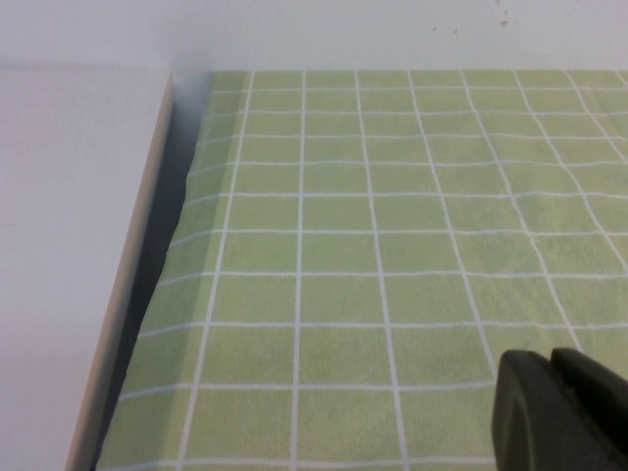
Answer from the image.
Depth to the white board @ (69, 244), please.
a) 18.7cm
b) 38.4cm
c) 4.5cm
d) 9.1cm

b)

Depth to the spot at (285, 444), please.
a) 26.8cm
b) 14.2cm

a)

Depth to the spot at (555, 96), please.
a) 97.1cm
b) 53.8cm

b)

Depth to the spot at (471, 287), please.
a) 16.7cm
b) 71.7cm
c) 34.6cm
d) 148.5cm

c)

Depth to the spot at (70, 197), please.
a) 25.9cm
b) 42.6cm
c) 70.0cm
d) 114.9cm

b)

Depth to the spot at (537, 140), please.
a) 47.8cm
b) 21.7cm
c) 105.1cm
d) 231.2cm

a)

